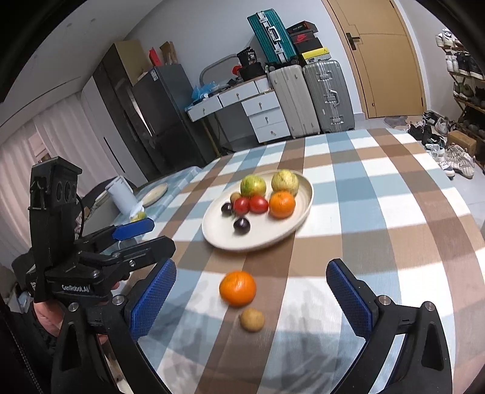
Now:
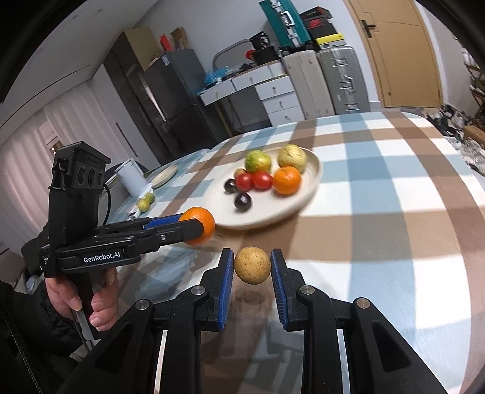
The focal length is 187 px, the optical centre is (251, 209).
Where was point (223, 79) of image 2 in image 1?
[210, 95]
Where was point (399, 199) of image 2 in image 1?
[384, 217]
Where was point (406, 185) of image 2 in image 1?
[391, 203]
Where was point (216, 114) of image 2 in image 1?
[203, 130]
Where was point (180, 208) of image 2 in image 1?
[177, 230]
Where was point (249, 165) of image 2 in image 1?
[245, 190]
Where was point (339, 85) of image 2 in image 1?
[323, 99]
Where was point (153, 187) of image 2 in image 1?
[144, 205]
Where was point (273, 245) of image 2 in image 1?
[272, 265]
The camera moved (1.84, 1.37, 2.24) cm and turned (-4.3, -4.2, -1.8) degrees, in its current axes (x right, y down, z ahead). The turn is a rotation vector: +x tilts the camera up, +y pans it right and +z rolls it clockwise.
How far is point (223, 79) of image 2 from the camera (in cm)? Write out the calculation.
Same point in image 1: (210, 95)
Lens distortion: too large to triangulate
Depth by eye ~ 170.4 cm
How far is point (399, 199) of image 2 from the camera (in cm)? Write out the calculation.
Same point in image 1: (384, 217)
Lens distortion: too large to triangulate
Depth by eye ~ 17.7 cm
